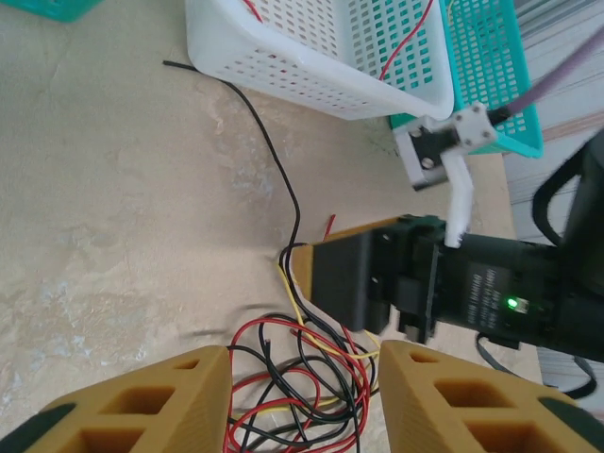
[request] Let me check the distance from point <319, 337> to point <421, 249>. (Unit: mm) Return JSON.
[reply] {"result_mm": 148}
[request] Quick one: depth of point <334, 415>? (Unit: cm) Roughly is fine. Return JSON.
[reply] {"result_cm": 31}
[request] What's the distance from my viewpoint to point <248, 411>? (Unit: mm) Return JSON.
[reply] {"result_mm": 256}
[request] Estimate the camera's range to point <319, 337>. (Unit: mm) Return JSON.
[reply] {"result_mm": 309}
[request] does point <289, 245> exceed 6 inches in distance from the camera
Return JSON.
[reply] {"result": true}
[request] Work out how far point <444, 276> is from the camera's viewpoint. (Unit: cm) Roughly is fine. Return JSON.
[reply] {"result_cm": 20}
